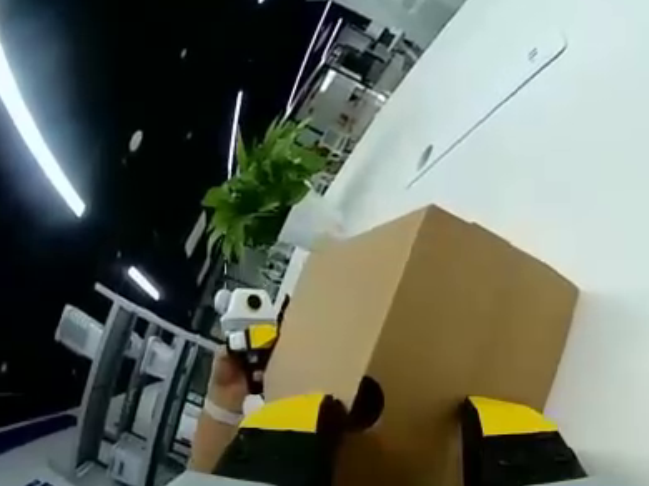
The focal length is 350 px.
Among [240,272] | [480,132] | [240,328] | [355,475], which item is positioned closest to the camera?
[355,475]

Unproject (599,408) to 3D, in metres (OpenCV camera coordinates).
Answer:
(0.109, 0.070, 0.098)

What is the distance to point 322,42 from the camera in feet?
16.026

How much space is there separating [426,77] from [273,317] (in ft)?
1.896

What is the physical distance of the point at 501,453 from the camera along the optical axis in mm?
70

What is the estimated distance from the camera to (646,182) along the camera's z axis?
11.2cm

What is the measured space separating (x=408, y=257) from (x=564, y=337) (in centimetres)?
8.7

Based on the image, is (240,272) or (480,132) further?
(240,272)

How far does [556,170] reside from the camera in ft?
0.609

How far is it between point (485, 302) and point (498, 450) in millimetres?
57

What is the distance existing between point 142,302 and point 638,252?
4782 millimetres

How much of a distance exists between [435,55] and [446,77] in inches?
9.04

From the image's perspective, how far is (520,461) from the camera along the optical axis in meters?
0.064

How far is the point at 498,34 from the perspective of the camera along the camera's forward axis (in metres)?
0.372

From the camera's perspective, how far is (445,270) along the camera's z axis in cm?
11.3

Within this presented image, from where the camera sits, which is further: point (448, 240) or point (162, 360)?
point (162, 360)

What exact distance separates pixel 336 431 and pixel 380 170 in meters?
0.652

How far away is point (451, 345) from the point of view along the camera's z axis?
0.364ft

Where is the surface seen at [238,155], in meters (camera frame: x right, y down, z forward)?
(-0.208, -0.205, 0.801)

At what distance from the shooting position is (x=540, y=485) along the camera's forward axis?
0.053m

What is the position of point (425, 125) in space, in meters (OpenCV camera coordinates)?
(0.158, -0.190, 0.525)

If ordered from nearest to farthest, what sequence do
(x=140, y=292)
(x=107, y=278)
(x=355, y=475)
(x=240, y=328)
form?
(x=355, y=475) → (x=240, y=328) → (x=107, y=278) → (x=140, y=292)
